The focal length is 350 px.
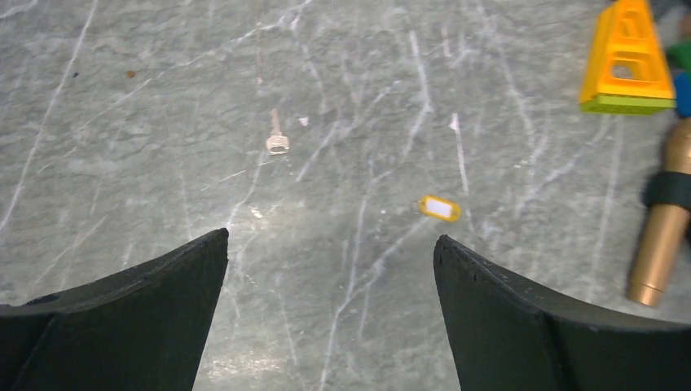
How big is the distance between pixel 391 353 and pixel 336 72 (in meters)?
0.322

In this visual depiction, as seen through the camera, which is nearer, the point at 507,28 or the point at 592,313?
the point at 592,313

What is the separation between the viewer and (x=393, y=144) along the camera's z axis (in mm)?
407

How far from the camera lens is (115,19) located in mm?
388

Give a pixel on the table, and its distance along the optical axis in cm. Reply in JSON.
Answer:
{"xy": [330, 237], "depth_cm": 38.9}

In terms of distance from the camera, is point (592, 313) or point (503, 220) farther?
point (503, 220)

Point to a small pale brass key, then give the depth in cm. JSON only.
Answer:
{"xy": [276, 141], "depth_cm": 39.3}

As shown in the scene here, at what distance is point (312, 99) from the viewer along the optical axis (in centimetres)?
40.2

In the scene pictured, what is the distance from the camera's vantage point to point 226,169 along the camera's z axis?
1.262 feet

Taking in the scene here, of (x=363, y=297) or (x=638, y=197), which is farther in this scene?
(x=638, y=197)

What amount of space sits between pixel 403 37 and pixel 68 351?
17.22 inches

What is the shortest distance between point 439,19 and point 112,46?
37.9 cm

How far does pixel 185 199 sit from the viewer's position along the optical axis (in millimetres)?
377

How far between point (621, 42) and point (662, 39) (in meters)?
0.086

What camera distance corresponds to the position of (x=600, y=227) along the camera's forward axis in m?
0.424

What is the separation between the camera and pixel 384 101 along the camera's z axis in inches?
16.17

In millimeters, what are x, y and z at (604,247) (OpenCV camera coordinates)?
(314, 60, 422)

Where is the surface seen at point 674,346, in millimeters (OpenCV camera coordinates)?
(42, 19, 44)

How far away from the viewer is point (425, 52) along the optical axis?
1.384ft
